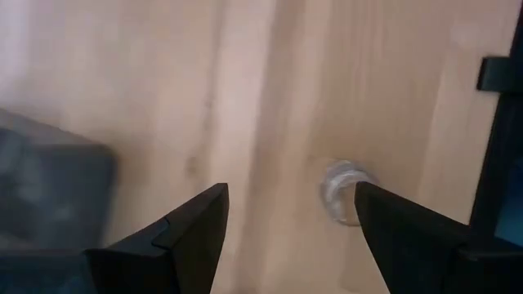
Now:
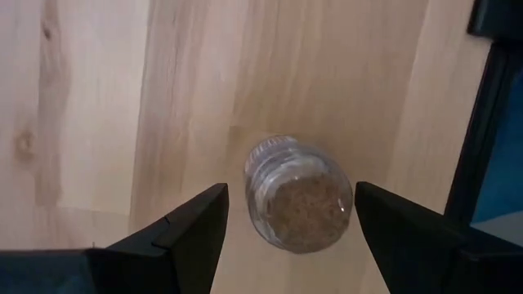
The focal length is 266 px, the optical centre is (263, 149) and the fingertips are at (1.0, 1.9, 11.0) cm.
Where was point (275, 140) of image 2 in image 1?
[338, 163]
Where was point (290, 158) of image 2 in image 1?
[346, 172]
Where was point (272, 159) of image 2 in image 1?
[335, 173]
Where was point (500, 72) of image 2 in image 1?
[510, 115]
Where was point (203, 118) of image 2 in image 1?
[290, 150]
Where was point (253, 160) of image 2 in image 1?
[324, 175]
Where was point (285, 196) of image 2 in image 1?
[342, 193]
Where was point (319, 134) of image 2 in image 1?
[367, 158]
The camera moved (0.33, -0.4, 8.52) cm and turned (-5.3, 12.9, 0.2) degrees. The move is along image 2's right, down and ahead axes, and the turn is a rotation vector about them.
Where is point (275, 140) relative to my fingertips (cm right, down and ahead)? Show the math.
In image 1: (338, 163)
Lens distortion: small
With the camera's turn undone = (338, 163) rotated by (5.3, -12.9, -0.2) degrees = (276, 138)
Shift in y = 138 - 140 = -2 px, too small to triangulate
Depth ≈ 13.7 cm
Right of the camera = (x - centre x) · depth / focal length = (275 - 263) · 13.7 / 266 = 0.6 cm
Down from the camera = (y - centre y) · depth / focal length = (140 - 149) · 13.7 / 266 = -0.5 cm
From the fingertips = (right, down, depth) - fingertips = (0.6, -0.5, 13.7) - (1.0, 1.9, 11.0) = (-0.4, -2.4, 2.7) cm
Between the fingers? no
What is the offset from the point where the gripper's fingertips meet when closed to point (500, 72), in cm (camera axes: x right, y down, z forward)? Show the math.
In image 1: (510, 115)
Lens distortion: small
With the camera's turn undone = (510, 115) rotated by (5.3, -12.9, -0.2) degrees = (419, 96)
Shift in x = 419 - 500 = -81 px
Pixels from centre = 419 - 263 = 156 px
Depth = (focal length · move right - pixels from centre · move ahead) / shift = (266 · 0.33 - 156 · 8.52) / (-81) = (87.78 - 1329.12) / (-81) = -1241.34 / (-81) = 15.3 cm
Right of the camera ≈ 13.8 cm
Down from the camera ≈ -4.5 cm
From the fingertips = (right, down, depth) - fingertips = (13.8, -4.5, 15.3) - (1.0, 1.9, 11.0) = (12.8, -6.4, 4.3) cm
Between the fingers? no
